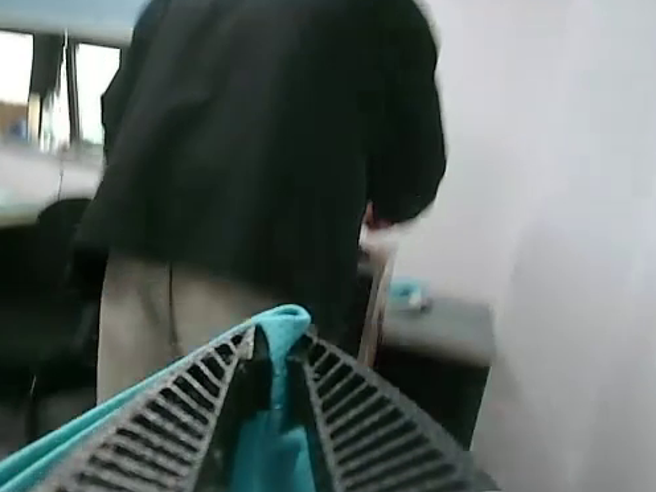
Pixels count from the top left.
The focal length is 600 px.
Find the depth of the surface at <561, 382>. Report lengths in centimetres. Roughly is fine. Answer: around 138 centimetres
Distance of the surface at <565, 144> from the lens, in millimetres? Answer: around 1476 millimetres
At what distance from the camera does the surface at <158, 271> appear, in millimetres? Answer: around 698 millimetres
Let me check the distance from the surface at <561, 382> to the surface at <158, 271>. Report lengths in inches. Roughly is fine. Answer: around 41 inches
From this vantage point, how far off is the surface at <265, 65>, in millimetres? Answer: around 627 millimetres
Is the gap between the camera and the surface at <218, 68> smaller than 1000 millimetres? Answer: yes
